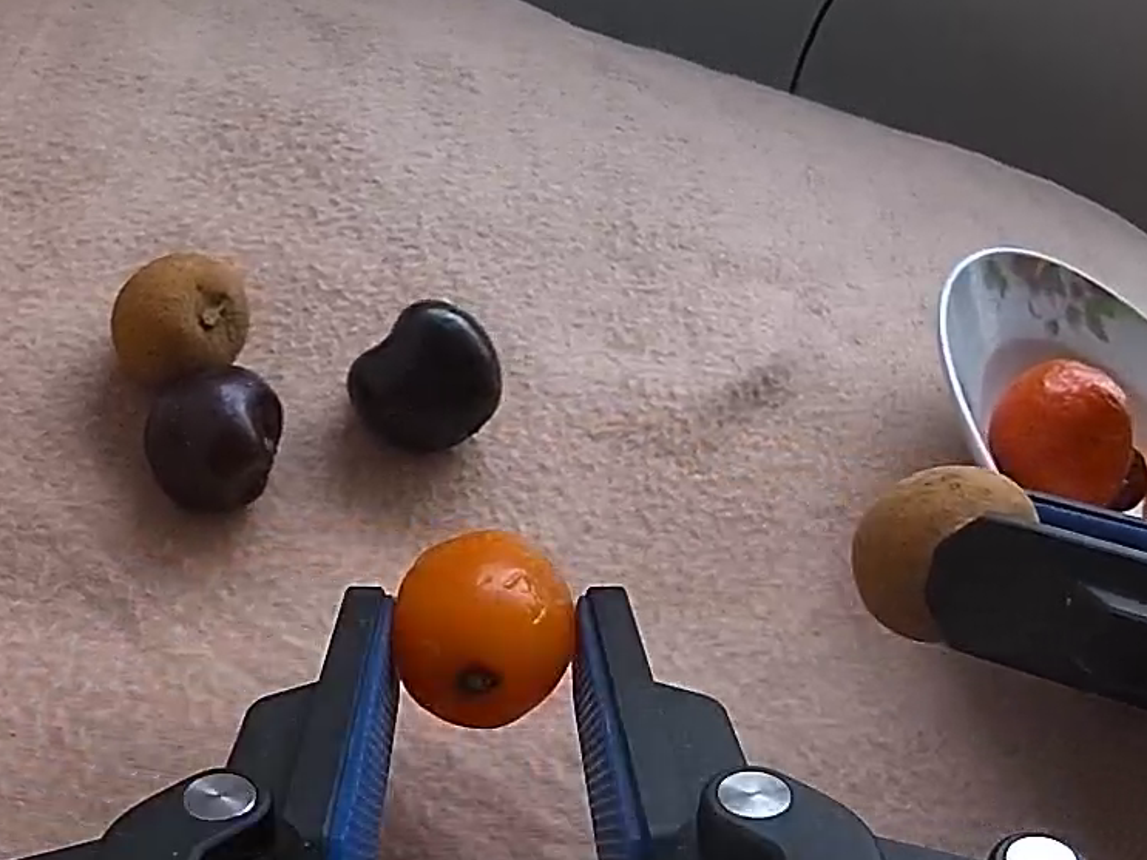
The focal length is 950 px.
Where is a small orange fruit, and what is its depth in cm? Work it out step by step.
Location: (483, 610)
Edges: (483, 531), (483, 727)
Apparent size = 727 - 531 = 196 px
Physical size ≈ 2.5 cm
Depth = focal length * physical size / apparent size = 950 * 2.5 / 196 = 12.1 cm
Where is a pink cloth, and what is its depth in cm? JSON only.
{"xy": [715, 372], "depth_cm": 21.7}
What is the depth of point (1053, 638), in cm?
10.0
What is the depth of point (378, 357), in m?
0.172
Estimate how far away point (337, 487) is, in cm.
16.8
